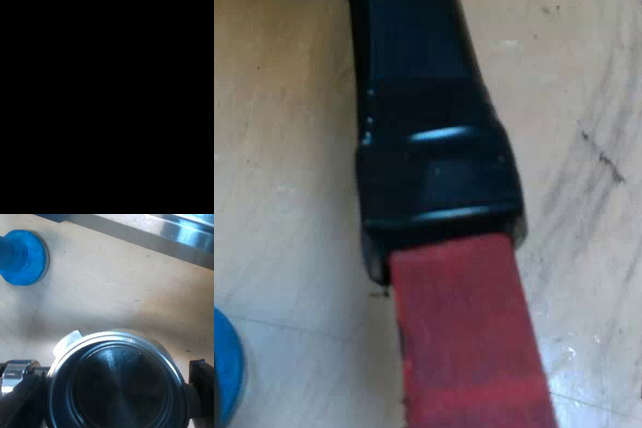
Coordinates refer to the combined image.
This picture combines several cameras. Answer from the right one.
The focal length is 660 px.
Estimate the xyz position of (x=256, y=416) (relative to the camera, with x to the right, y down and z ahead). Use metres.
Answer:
(-0.054, 0.064, 0.208)

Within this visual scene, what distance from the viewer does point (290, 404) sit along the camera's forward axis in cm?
20.9

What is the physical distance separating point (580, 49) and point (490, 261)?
0.625 feet

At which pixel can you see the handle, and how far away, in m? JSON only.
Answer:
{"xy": [429, 77], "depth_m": 0.110}

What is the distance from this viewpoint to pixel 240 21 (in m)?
0.27

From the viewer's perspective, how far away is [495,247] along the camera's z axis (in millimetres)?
97

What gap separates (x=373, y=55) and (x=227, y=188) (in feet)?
0.47

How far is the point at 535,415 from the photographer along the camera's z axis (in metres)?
0.09

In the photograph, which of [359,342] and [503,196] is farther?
[359,342]

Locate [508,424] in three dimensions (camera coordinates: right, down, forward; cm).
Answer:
(1.0, 2.7, 8.5)

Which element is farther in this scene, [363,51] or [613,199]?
[613,199]

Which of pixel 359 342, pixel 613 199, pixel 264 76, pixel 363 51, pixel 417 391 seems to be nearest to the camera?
pixel 417 391

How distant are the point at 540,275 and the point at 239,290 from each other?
103 millimetres

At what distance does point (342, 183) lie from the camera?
0.790ft

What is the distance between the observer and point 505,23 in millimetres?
270

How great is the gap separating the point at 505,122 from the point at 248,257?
10.7 cm

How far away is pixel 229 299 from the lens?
0.732 feet

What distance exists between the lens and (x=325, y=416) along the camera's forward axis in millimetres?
208
